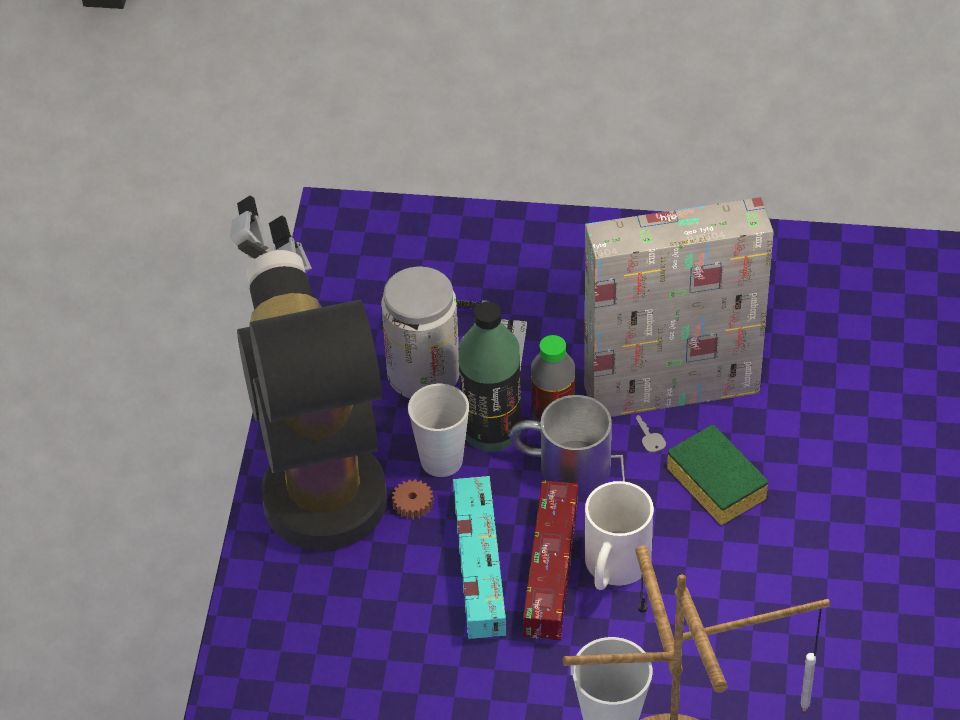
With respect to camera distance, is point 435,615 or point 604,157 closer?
point 435,615

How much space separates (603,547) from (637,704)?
31.1 centimetres

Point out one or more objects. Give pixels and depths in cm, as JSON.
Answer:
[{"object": "pencil", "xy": [808, 681], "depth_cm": 266.9}, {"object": "mug", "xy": [571, 442], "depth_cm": 304.7}]

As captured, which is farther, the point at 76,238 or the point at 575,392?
the point at 76,238

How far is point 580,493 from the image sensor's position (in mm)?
2999

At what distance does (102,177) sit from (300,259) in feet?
4.977

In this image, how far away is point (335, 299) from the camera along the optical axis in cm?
320.5

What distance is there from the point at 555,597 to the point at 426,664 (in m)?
0.158

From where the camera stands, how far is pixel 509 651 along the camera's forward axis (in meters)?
2.866

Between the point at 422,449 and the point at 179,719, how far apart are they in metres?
0.933

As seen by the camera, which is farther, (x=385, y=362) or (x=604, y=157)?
(x=604, y=157)

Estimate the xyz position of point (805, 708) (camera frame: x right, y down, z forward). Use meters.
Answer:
(0.336, 0.360, 2.709)

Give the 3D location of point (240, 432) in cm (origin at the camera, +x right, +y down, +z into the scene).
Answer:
(-37.3, 11.3, 408.0)

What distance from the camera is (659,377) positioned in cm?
303.5

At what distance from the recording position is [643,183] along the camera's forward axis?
440.5 centimetres

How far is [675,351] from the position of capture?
9.856 feet

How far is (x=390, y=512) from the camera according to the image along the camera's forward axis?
2.993 m

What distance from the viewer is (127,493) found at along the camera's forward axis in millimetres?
4009
